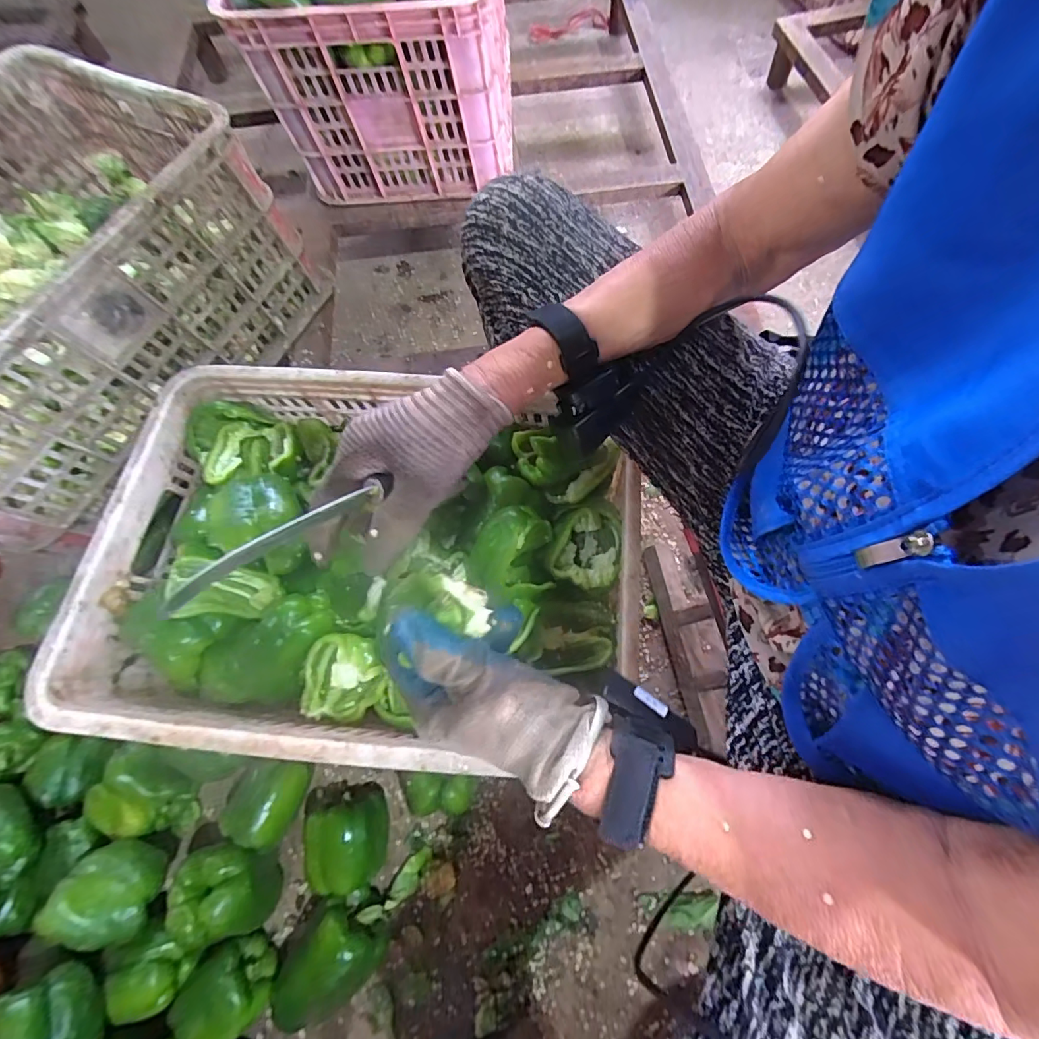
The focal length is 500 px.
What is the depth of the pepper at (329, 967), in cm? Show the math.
Opposite edges: (380, 919), (284, 1032)
Actual size ≈ 16.1 cm
Size in the image = √((380 - 284)² + (1032 - 919)²) = 148 px
Distance from the camera = focal length · actual size / size in the image = 500 · 16.1 / 148 = 54.4 cm
